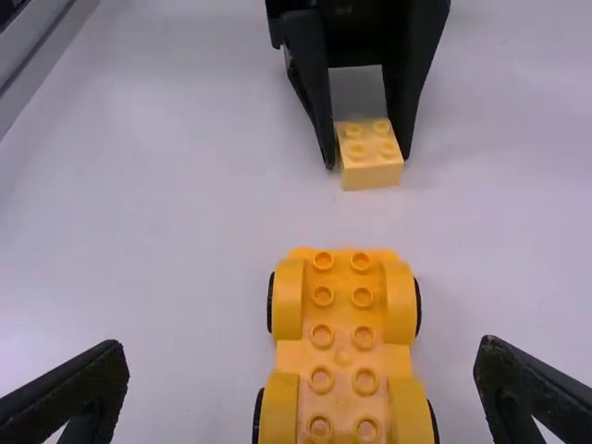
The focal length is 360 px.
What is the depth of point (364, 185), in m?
0.203
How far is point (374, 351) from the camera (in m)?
0.136
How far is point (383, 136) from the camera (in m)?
0.199
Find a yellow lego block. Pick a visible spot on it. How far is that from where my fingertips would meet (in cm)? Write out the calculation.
Where the fingertips would meet: pixel (299, 359), depth ~ 9.5 cm
Yellow lego block: pixel (373, 161), depth ~ 19.1 cm
Forward = object depth - fingertip depth = 19.1 - 9.5 = 9.6 cm
Right of the fingertips ~ 3.9 cm
Down from the fingertips ~ -6.9 cm
Total distance = sqrt(forward**2 + right**2 + down**2) = sqrt(9.6**2 + 3.9**2 + (-6.9)**2) = 12.4 cm
